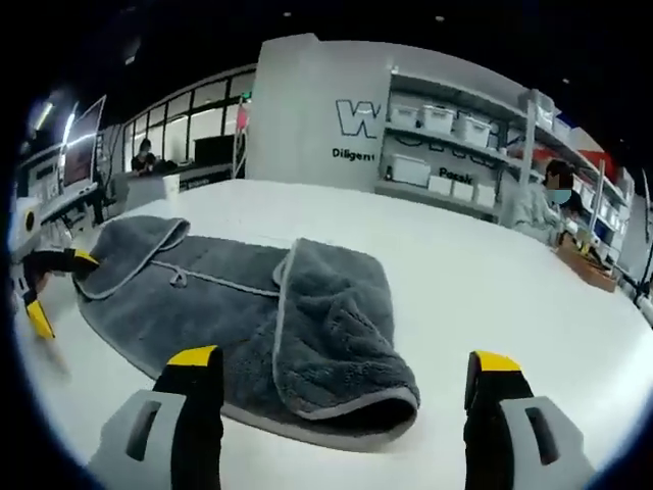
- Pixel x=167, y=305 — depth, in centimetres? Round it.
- It's about 19 cm away.
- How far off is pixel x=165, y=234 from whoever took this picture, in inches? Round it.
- That's 12 in.
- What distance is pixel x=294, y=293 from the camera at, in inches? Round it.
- The camera is 8 in from pixel x=294, y=293.
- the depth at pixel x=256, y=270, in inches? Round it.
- Maybe 10 in.
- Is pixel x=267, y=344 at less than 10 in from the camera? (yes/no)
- Yes
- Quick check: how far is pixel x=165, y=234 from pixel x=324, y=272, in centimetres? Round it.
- Roughly 31 cm.
